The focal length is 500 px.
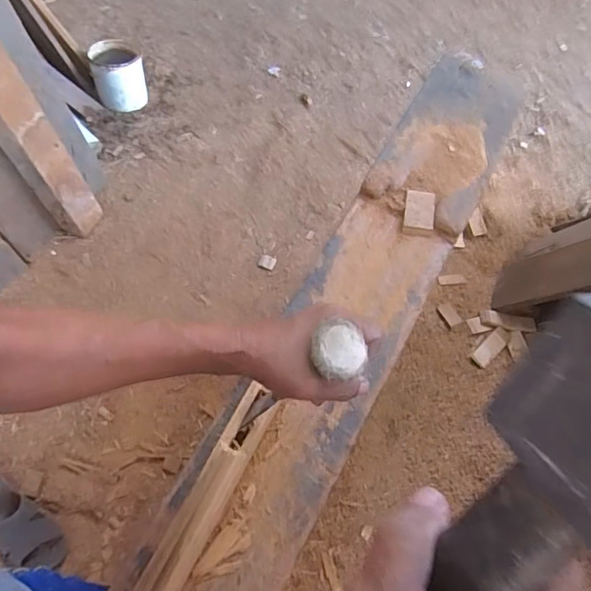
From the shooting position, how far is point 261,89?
6.759 ft

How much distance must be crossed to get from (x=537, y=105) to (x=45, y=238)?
190.6 centimetres

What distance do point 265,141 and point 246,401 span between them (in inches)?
58.10

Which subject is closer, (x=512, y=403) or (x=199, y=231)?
(x=512, y=403)

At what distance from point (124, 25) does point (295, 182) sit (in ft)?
3.764

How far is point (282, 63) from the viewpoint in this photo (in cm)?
205.1

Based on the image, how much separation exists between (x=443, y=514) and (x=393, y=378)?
102.5 cm

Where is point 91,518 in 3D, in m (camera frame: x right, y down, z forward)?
(-0.495, 0.544, 1.224)

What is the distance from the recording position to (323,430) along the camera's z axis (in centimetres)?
66.8

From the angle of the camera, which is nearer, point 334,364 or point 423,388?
point 334,364

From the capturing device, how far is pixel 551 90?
2027mm

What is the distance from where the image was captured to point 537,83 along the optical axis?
80.87 inches

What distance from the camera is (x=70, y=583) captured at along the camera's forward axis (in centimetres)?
63.8

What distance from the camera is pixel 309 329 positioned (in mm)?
392

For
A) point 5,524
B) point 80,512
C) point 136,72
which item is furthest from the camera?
point 136,72

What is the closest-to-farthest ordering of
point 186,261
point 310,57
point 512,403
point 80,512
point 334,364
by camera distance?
point 512,403 → point 334,364 → point 80,512 → point 186,261 → point 310,57

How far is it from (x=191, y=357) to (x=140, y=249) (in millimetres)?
1268

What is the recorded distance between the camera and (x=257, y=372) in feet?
1.322

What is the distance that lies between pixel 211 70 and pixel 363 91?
642 mm

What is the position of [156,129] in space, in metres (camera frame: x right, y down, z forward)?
(-0.509, -0.609, 1.845)

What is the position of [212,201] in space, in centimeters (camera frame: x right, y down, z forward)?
(-28.4, -32.4, 171.8)

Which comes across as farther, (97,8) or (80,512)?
(97,8)

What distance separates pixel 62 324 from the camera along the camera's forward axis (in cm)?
37.9
